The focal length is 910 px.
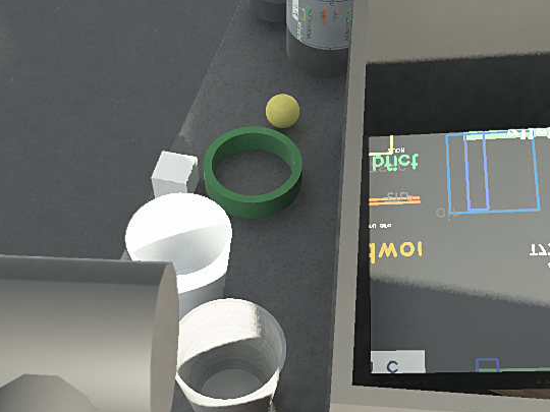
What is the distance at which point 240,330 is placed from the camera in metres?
0.70

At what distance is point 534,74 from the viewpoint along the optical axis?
808 millimetres

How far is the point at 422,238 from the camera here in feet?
2.07

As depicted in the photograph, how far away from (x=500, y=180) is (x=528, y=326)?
0.350ft

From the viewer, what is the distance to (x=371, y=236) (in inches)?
25.09

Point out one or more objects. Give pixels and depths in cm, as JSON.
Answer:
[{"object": "cube", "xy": [175, 174], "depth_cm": 82.6}, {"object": "cup", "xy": [184, 243], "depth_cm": 77.6}]

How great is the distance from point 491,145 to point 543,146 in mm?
36

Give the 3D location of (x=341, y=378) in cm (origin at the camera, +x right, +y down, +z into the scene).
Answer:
(3.7, 9.5, 49.7)

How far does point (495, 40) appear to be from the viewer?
0.78 m

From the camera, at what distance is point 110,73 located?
1.91m

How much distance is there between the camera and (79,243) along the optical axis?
1654 millimetres

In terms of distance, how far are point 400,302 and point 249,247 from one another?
0.759 ft

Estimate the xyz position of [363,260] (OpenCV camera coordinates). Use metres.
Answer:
(0.078, 0.049, 0.804)

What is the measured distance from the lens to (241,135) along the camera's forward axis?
0.87 meters

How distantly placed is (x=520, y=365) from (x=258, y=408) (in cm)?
19.6
